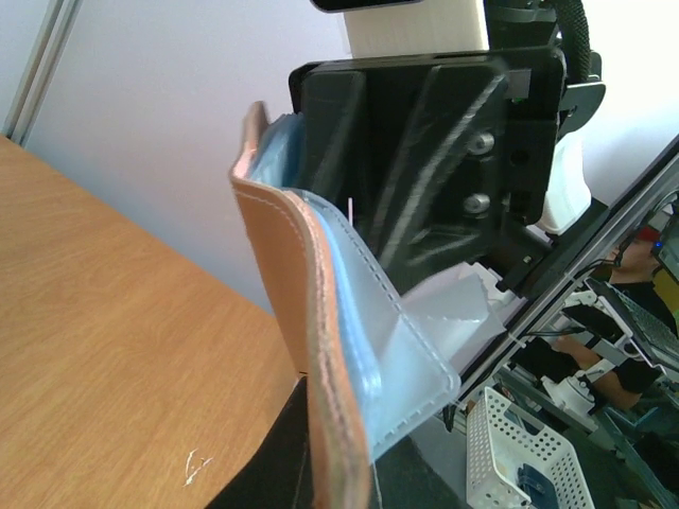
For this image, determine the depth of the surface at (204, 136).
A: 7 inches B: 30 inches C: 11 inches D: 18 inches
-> B
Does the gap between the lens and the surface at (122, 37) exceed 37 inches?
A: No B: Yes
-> A
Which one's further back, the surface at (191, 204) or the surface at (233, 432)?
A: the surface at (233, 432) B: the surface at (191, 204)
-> B
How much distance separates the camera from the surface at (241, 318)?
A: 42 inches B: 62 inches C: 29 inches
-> C
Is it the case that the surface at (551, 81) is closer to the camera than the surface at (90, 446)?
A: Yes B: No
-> A
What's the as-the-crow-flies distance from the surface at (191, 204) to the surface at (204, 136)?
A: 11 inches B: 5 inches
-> B
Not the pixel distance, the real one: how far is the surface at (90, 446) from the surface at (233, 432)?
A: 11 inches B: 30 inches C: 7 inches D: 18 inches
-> C
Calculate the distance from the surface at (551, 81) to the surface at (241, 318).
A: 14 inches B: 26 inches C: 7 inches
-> B
